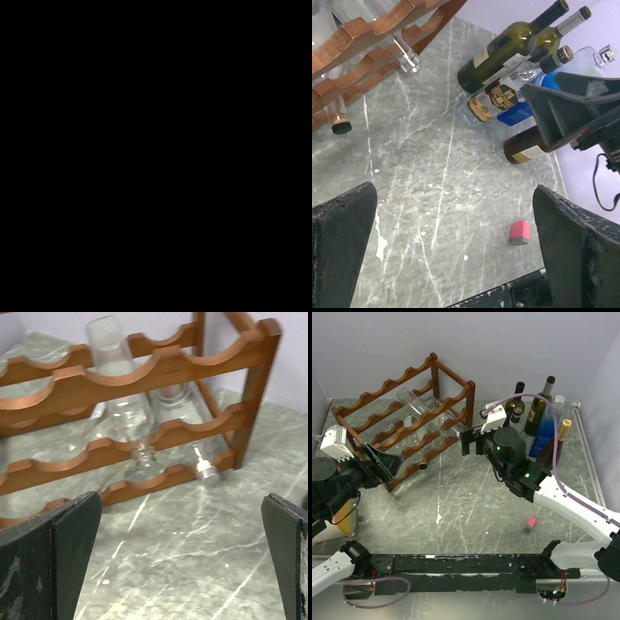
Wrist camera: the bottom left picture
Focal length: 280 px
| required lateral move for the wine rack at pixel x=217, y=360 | right |
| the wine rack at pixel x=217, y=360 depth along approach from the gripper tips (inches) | 7.6 |
